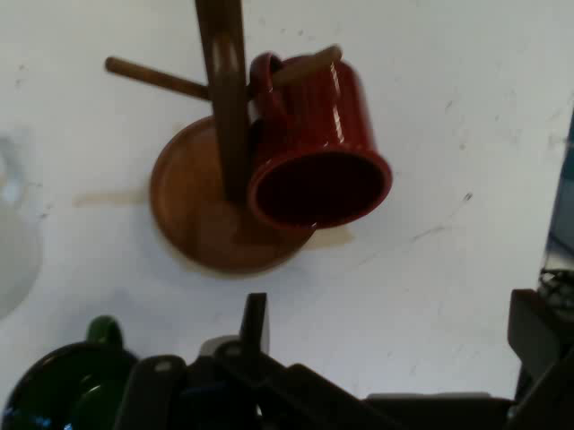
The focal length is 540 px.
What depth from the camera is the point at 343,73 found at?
0.373 meters

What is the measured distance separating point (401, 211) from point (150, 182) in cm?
21.1

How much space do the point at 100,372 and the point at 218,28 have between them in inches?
9.51

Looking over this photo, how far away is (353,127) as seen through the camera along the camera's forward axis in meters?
0.348

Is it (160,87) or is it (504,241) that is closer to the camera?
(160,87)

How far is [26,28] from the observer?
544 mm

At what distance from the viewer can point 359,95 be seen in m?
0.376

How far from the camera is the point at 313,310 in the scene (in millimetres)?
422

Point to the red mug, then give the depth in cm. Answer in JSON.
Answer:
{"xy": [317, 143], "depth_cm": 33.2}

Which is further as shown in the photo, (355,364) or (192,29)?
(192,29)

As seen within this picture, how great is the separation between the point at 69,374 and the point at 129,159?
0.641ft

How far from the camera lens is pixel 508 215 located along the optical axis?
0.460 metres

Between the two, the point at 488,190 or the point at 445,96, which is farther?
the point at 445,96

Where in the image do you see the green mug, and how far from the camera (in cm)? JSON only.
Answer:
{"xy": [63, 391], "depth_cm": 36.3}

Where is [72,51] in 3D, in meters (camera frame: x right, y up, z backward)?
(-0.209, 0.159, -0.532)

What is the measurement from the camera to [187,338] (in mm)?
413

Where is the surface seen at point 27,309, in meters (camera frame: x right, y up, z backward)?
(-0.200, -0.073, -0.421)

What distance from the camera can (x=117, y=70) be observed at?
0.306 m

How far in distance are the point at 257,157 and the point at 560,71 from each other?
1.124 feet
